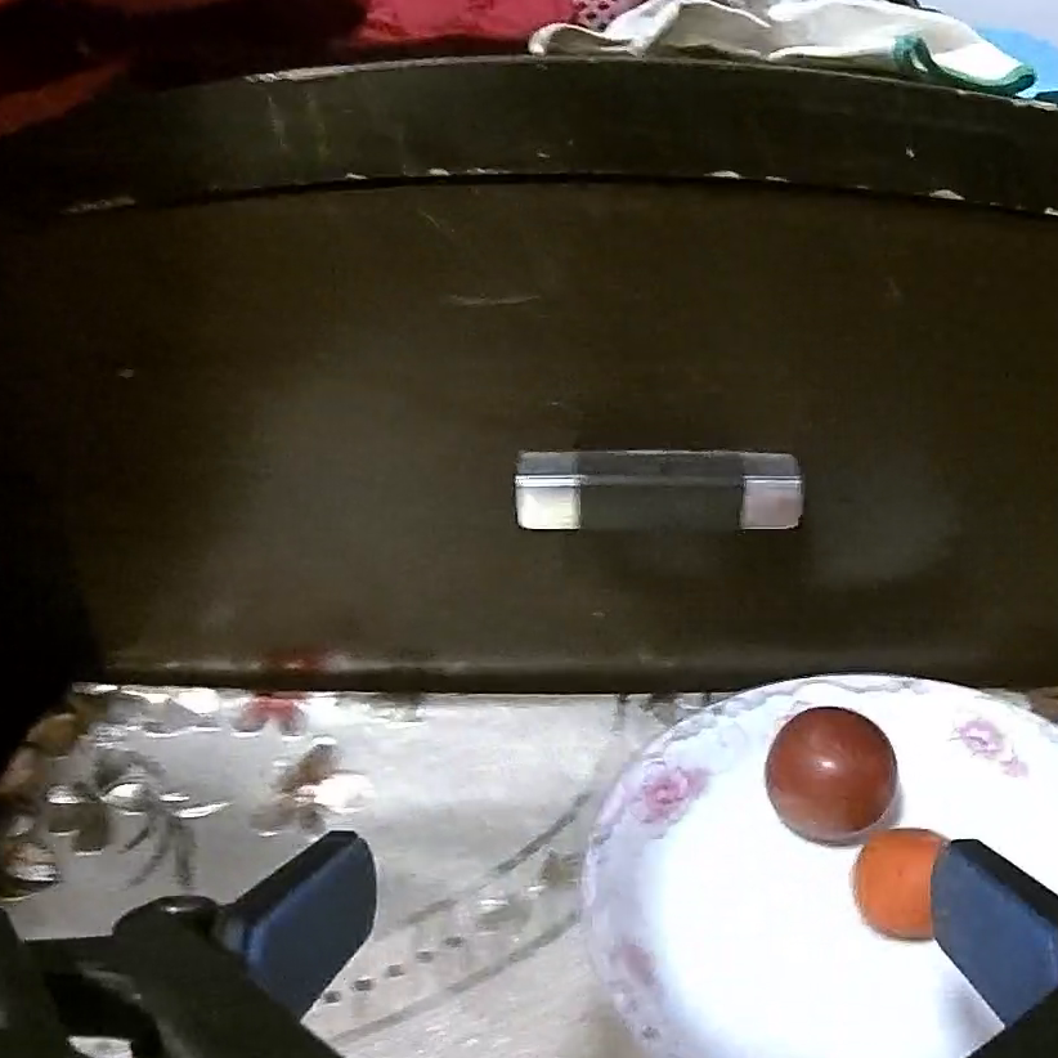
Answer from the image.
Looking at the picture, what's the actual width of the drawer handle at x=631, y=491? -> 2.6cm
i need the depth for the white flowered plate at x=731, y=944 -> 26.9cm
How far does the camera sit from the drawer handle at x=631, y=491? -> 30.2cm
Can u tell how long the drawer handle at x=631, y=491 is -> 9.1cm
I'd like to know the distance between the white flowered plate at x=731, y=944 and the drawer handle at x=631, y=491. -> 14.3cm
